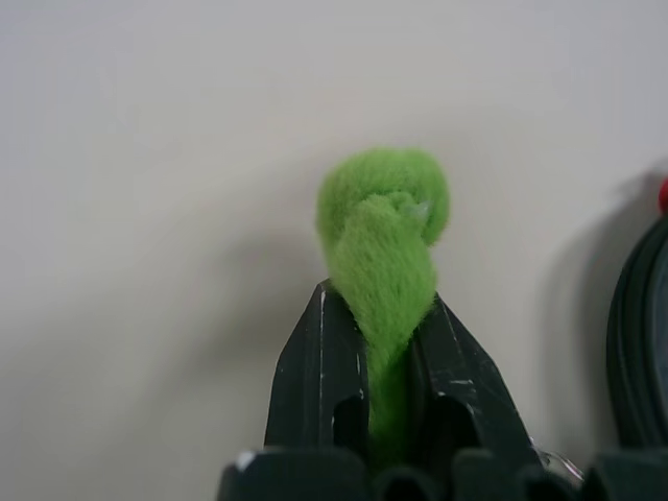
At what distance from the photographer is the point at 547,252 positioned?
5.32 inches

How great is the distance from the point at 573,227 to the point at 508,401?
0.331ft

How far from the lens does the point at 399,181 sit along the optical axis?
80mm

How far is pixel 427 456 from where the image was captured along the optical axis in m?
0.064

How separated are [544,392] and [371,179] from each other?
3.16 inches

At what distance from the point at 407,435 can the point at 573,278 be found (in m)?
0.093

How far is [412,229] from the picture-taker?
74mm

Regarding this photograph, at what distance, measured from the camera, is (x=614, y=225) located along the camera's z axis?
140 mm

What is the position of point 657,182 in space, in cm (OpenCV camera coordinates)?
(11.8, -2.6, 14.9)

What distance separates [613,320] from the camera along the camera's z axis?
0.121 meters

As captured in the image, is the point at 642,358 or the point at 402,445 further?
the point at 642,358

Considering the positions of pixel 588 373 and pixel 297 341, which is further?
pixel 588 373

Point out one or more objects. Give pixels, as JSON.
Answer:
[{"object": "fuzzy green ring", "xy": [385, 224]}]

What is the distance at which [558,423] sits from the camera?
0.109 m

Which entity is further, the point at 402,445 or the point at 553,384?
the point at 553,384

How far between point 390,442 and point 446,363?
0.016 metres

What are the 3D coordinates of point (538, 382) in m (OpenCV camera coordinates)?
(0.057, 0.036, 0.114)

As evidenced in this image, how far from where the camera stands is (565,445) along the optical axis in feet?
0.351
